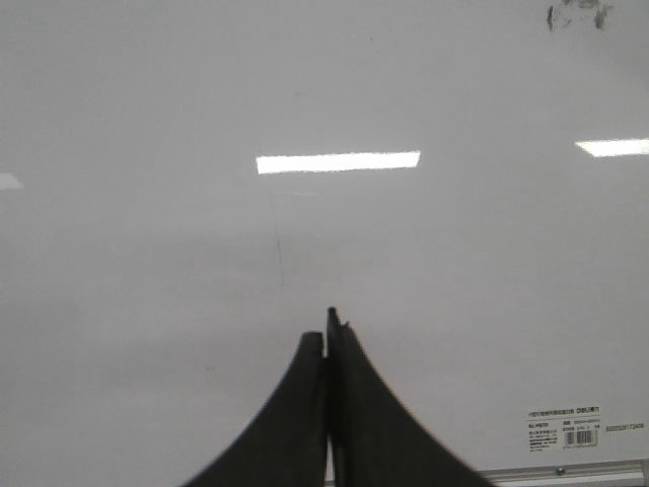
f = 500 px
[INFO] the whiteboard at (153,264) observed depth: 316 mm
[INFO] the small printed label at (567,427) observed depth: 342 mm
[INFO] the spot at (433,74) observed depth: 315 mm
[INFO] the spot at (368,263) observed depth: 322 mm
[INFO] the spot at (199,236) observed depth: 316 mm
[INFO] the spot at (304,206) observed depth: 318 mm
